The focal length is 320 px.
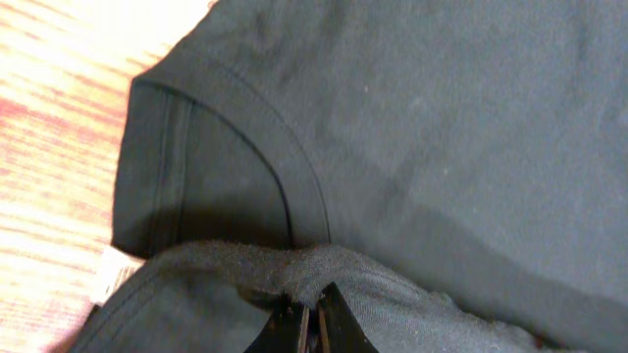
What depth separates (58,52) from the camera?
133 millimetres

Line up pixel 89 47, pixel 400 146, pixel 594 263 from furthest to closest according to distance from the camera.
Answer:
pixel 594 263 > pixel 400 146 > pixel 89 47

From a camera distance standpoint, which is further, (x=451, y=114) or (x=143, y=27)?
(x=451, y=114)

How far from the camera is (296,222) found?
6.49 inches

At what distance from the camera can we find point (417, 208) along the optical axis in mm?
184

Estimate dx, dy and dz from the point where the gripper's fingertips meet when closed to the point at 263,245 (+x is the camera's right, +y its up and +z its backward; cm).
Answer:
(-2.5, -0.1, -6.7)

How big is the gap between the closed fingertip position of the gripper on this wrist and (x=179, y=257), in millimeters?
76

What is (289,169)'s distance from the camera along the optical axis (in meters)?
0.16

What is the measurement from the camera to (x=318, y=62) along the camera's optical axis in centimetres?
15.9

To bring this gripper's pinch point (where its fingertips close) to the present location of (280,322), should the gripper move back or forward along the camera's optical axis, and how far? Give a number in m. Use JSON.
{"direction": "back", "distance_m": 0.031}

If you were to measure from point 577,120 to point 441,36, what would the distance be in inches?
4.48

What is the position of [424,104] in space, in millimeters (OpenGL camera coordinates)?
(62, 41, -179)

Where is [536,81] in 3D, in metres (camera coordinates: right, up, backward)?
(0.137, 0.059, -0.195)

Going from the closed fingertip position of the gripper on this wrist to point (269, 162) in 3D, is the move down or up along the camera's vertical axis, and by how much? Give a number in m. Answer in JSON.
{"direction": "up", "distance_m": 0.041}

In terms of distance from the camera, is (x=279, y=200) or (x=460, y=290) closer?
(x=279, y=200)

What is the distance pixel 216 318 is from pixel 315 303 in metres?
0.10

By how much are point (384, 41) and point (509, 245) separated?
152 mm

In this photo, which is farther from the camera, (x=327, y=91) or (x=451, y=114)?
(x=451, y=114)

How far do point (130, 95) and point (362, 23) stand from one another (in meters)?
0.12

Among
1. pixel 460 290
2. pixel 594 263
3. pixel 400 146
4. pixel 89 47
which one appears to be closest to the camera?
pixel 89 47

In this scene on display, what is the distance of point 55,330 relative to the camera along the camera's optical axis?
0.465ft

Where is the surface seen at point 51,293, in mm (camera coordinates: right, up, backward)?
(-117, -52, -140)

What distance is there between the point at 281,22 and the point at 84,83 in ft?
0.30

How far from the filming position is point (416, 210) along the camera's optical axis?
184 mm

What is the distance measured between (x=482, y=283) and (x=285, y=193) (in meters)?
0.14

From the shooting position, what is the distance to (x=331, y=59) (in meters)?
0.16

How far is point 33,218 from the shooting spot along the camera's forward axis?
5.34 inches
